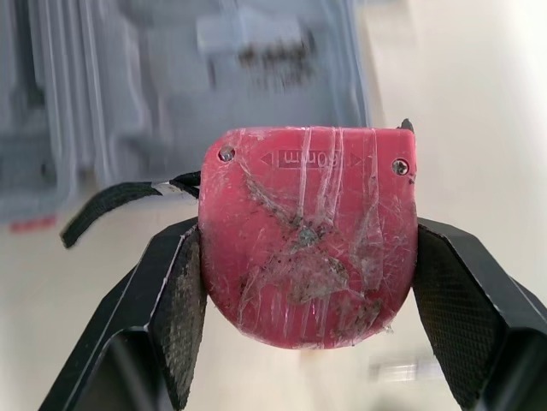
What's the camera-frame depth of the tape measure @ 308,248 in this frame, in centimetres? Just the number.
8.4

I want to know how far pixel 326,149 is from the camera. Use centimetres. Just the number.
8.8

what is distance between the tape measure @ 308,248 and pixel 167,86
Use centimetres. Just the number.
11.4

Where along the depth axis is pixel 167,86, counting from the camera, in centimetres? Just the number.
15.5

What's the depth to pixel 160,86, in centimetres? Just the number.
15.4

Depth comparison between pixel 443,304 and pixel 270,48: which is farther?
pixel 270,48

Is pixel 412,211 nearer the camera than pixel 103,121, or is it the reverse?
pixel 412,211

